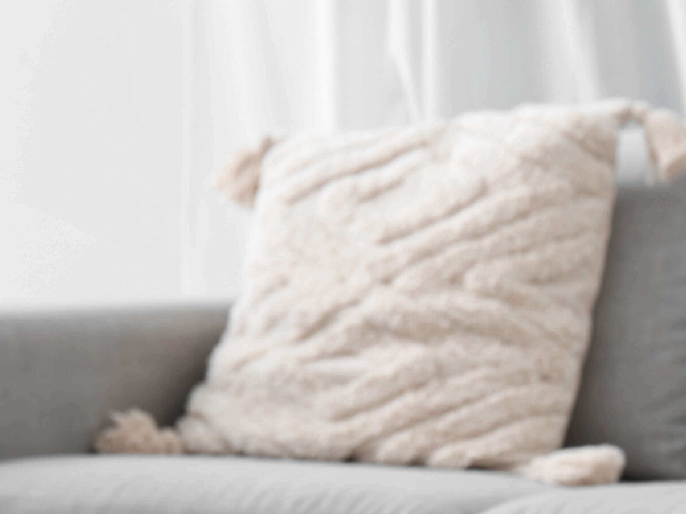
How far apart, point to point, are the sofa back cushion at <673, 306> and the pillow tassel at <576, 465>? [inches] roughly 10 in
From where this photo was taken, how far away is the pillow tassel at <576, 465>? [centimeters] roughly 178 cm
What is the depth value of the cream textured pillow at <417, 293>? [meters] roughly 1.89 m
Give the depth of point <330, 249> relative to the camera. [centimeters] roughly 196 cm
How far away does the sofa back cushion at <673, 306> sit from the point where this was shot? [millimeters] roughly 1921 mm
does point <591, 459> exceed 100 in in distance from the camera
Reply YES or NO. NO
